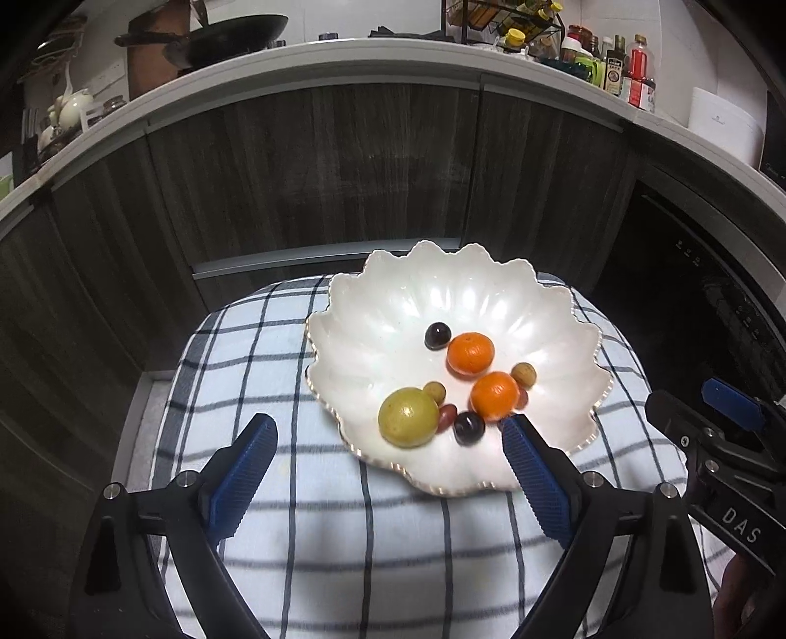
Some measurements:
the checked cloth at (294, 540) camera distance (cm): 19
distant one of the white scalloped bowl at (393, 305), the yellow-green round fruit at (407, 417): white scalloped bowl
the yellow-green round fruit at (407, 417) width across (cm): 5
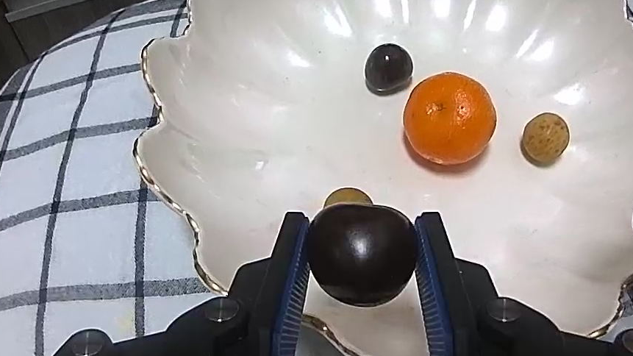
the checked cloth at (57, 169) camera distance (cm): 23
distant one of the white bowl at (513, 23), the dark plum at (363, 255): white bowl
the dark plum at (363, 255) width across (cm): 3
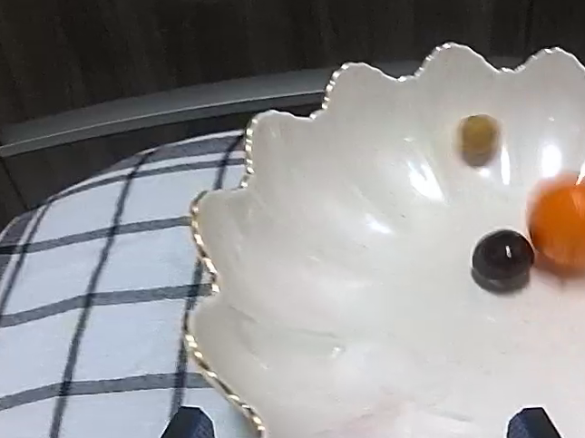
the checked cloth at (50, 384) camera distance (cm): 24
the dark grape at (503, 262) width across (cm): 3
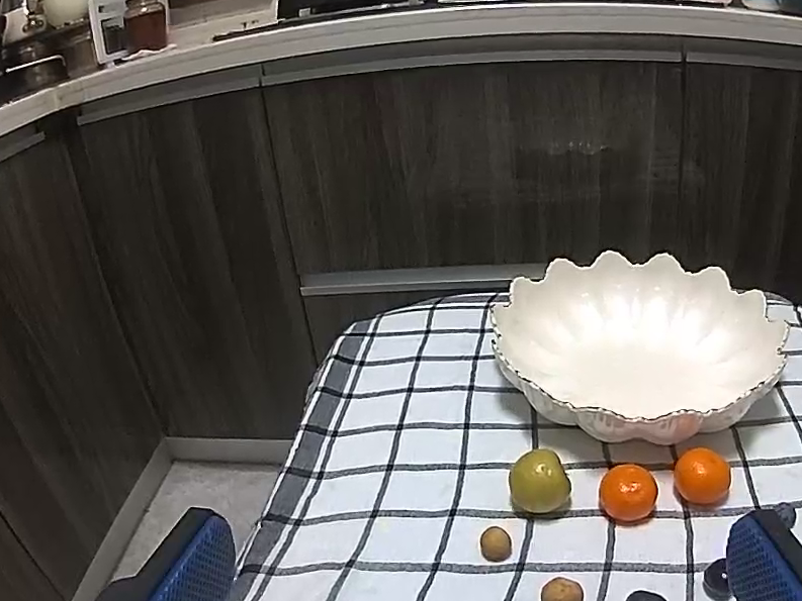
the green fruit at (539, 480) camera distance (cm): 45
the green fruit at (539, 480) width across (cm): 5
